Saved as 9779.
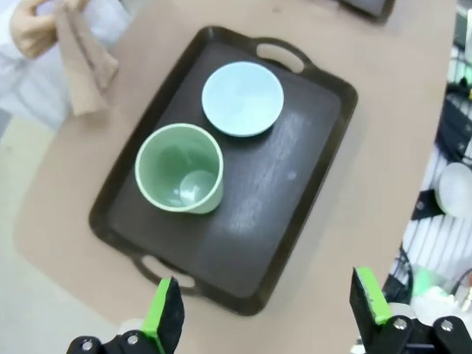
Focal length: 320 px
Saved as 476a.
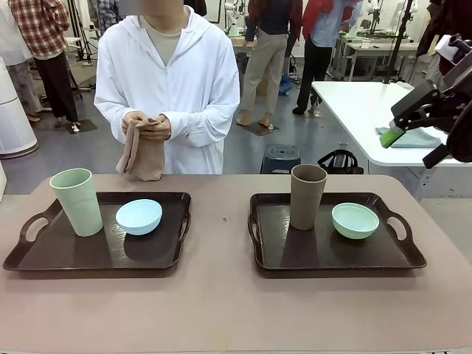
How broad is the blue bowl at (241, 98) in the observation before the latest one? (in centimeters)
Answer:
11.4
